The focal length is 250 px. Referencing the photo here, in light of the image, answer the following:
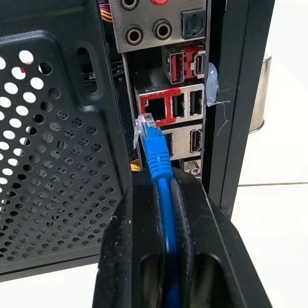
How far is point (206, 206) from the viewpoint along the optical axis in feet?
0.229

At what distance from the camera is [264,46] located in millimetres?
110

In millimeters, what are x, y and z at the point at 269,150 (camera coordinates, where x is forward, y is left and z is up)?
(265, -116, 4)

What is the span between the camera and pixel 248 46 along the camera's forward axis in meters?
0.108

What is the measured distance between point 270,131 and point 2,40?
0.889 ft

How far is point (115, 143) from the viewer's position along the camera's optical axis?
12.4 centimetres

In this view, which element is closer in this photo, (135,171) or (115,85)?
(115,85)

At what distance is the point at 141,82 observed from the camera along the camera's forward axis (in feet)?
0.386

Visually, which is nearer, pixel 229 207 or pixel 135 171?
pixel 135 171

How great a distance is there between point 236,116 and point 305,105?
23.7 centimetres

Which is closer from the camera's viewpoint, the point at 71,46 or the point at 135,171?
the point at 71,46

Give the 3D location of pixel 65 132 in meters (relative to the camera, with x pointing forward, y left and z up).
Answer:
(0.115, 0.041, 0.010)

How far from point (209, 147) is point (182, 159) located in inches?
0.65

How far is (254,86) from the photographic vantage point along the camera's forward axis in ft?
0.396

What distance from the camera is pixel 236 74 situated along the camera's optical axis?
11.5 cm

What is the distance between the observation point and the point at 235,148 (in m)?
0.144

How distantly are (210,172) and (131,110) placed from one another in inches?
2.44
